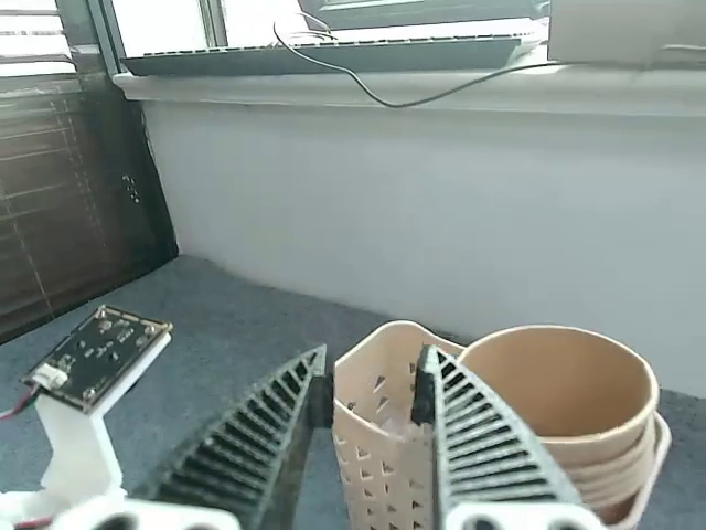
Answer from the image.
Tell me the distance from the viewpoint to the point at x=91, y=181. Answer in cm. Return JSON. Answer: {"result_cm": 64.2}
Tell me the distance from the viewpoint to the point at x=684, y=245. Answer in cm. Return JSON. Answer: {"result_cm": 37.2}
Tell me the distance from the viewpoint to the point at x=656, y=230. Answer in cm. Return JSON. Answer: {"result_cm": 37.8}
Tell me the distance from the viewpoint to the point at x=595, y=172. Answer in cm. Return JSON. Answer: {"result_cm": 38.2}
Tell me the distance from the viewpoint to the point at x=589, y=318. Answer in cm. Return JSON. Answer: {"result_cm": 44.2}
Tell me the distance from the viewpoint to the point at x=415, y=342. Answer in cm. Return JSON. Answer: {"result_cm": 28.3}
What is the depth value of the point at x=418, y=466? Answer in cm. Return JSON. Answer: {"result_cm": 20.8}
